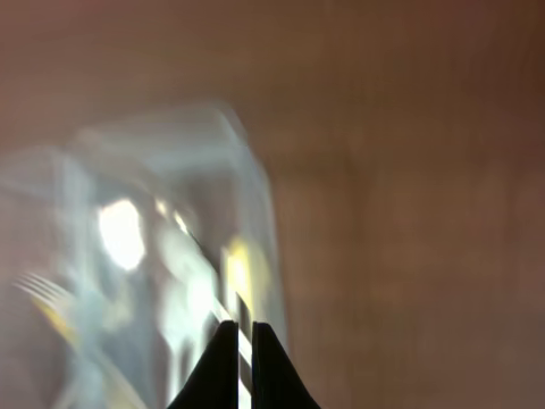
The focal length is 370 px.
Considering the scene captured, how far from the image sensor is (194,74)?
38.1 cm

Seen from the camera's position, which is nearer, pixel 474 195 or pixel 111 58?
pixel 474 195

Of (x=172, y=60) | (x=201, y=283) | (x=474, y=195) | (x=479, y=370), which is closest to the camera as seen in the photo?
(x=479, y=370)

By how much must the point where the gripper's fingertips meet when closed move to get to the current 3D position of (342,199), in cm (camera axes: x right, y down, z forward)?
(6.6, -3.9, 22.5)

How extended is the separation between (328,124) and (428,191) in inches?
3.97

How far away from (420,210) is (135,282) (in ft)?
0.881

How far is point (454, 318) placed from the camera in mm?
282

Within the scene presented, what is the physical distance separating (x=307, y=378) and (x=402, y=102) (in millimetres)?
243

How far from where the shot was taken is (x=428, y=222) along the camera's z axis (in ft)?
0.981

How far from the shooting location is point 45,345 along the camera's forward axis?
0.371 m

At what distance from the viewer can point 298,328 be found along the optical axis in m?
0.310

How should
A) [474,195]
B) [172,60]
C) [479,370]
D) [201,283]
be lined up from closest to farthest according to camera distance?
[479,370] → [474,195] → [201,283] → [172,60]

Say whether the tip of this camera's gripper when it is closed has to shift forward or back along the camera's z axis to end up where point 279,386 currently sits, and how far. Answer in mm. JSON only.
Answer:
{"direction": "back", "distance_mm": 33}

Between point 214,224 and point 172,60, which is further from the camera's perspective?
point 172,60

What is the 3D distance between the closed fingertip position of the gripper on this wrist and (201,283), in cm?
25.0

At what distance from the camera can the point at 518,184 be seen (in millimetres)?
288

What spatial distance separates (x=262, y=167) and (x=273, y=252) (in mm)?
79

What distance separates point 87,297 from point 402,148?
336mm

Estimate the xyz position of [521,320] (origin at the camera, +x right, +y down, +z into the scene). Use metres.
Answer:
(0.175, 0.082, 0.272)

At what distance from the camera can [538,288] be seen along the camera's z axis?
273mm

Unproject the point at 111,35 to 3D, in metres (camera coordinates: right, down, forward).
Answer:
(-0.192, -0.201, 0.422)

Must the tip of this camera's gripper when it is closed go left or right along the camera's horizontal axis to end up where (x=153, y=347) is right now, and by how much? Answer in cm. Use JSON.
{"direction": "left", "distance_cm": 10.4}

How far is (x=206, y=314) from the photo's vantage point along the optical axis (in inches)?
12.88

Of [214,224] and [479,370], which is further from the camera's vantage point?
[214,224]

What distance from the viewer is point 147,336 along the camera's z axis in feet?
1.122

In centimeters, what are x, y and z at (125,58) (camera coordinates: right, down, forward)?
(-17.0, -16.8, 41.1)

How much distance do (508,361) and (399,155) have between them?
6.64 inches
